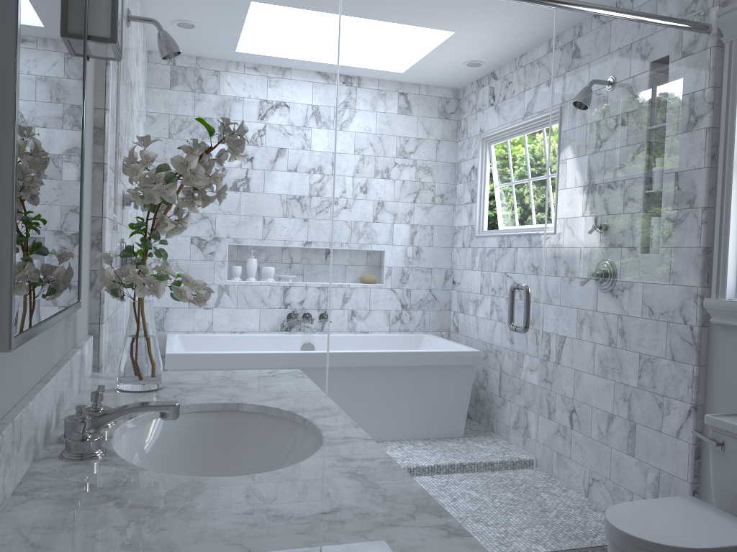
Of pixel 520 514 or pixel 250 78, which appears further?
pixel 250 78

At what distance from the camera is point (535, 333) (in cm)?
548

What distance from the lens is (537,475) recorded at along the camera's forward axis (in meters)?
5.06

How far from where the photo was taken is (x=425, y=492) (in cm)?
101

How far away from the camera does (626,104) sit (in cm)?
603

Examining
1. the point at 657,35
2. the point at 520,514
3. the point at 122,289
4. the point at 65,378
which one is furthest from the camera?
the point at 657,35

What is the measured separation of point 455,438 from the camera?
17.4 ft

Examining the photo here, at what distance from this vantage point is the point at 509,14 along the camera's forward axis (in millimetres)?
6424

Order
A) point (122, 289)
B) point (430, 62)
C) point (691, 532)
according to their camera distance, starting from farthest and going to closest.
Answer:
point (430, 62)
point (691, 532)
point (122, 289)

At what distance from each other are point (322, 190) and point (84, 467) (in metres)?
5.61

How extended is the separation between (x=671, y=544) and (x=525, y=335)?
3770 millimetres

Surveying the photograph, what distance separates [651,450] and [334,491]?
4.56 m

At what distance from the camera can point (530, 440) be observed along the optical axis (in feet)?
17.2

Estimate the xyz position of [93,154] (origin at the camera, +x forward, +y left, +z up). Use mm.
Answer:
(1911, 824, 363)

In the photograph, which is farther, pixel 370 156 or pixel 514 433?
pixel 370 156

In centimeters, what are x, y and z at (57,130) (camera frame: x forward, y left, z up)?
(119, 58, 27)

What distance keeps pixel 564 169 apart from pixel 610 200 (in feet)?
1.82

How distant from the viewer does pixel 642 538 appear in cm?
185

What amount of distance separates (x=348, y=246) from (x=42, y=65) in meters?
5.32

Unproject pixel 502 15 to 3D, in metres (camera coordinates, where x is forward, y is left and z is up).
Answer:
(6.42, -1.34, 2.62)

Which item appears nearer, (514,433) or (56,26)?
(56,26)

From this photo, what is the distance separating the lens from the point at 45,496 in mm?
941

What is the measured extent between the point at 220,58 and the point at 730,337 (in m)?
5.99
